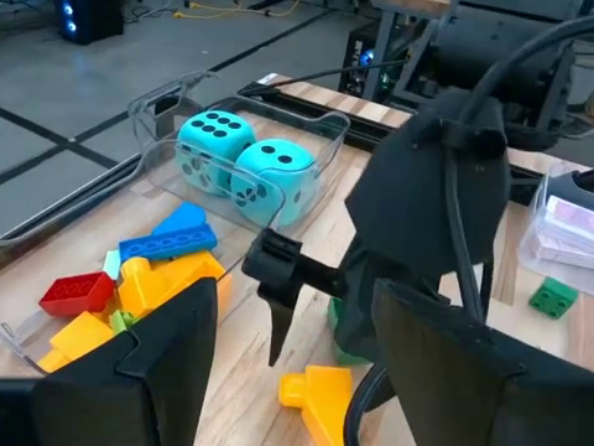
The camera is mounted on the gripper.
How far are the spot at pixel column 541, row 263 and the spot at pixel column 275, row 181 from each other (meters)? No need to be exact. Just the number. 0.34
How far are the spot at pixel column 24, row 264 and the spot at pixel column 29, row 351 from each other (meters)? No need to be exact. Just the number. 0.11
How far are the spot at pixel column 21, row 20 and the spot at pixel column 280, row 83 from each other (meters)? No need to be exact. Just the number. 3.89
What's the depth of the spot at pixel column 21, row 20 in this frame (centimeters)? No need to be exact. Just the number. 341
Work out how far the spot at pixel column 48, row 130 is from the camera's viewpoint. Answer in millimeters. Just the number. 2212
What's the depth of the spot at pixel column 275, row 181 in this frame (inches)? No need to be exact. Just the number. 18
